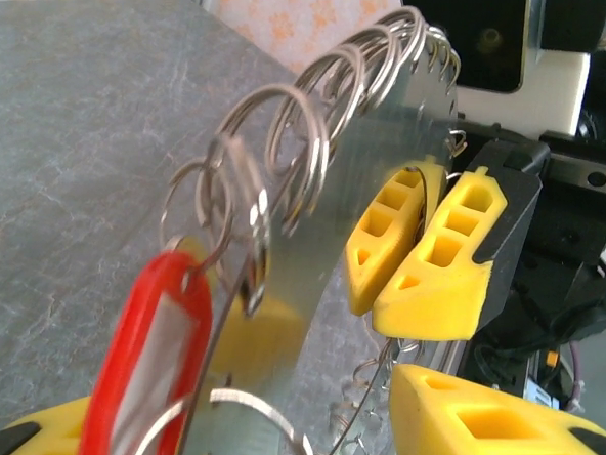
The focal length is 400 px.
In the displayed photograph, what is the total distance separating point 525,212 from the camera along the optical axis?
131 millimetres

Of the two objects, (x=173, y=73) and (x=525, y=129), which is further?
(x=173, y=73)

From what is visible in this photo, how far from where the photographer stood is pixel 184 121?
1.695ft

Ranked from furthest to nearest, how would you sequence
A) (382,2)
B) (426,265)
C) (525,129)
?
(382,2) → (525,129) → (426,265)

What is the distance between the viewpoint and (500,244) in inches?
4.94

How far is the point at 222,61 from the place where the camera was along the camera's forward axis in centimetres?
66.0

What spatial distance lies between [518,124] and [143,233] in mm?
325

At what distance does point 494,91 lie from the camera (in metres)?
0.14

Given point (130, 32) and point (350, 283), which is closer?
point (350, 283)

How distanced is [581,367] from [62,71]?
29.37 inches

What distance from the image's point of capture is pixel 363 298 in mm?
135

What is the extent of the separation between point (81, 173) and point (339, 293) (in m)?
0.29

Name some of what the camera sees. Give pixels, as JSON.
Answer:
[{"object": "red-tagged key", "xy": [148, 355]}]

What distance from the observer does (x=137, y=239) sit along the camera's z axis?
1.219ft

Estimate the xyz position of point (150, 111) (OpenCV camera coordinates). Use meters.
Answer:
(-0.191, -0.146, 0.503)

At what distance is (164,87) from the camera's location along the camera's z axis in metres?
0.55

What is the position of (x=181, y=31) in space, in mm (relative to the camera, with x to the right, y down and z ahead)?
(-205, -330, 676)

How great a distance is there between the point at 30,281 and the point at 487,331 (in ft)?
1.48
